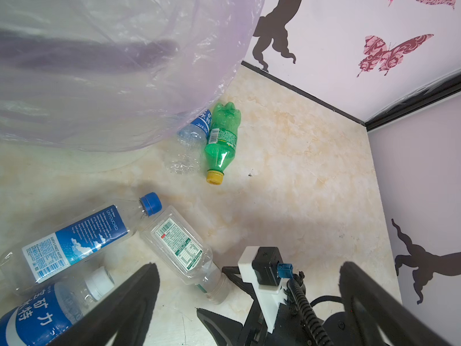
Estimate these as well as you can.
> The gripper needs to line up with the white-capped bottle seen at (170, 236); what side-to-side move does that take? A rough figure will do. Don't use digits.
One hundred seven millimetres left
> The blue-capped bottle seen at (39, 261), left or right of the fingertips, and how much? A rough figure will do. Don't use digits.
Two hundred twenty-four millimetres left
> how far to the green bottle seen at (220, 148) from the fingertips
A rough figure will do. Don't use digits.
Two hundred eighty-three millimetres
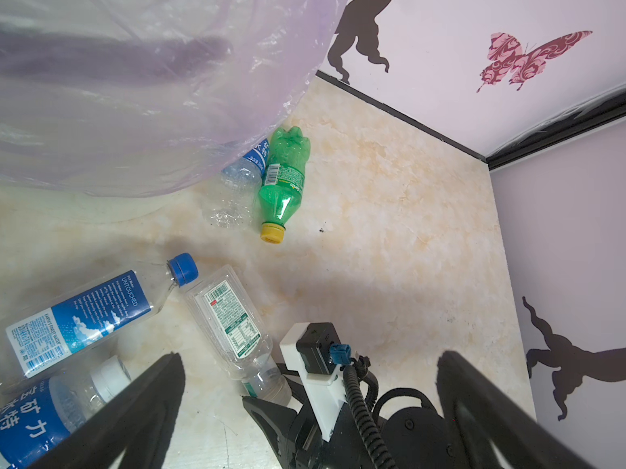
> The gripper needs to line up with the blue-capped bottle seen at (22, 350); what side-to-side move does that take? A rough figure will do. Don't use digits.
Two hundred nineteen millimetres left
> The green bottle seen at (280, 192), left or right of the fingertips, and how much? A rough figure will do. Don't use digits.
Thirty-two millimetres left
